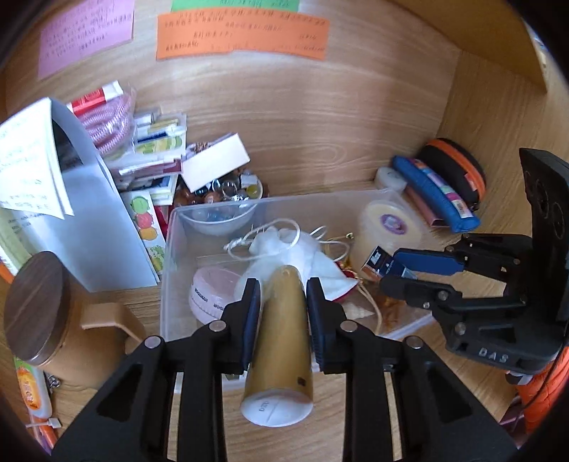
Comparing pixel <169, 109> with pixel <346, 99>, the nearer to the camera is pixel <169, 109>.
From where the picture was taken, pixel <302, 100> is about 0.260 m away.
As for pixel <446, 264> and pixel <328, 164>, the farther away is pixel <328, 164>.
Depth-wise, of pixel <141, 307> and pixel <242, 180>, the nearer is pixel <141, 307>.
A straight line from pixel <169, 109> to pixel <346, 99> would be 0.247 m long.
